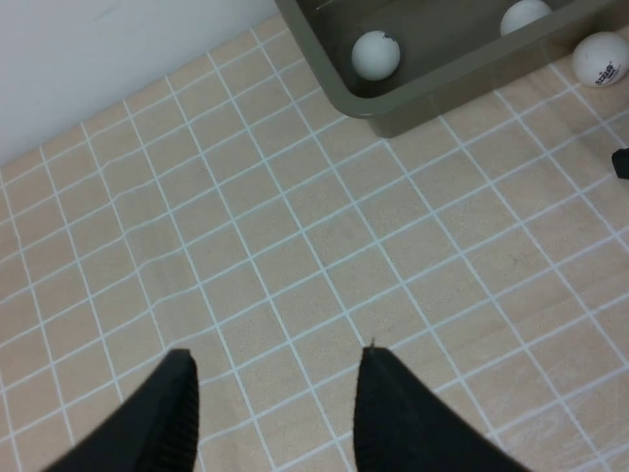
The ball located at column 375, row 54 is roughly 0.039 m across.
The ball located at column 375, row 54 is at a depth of 0.486 m.
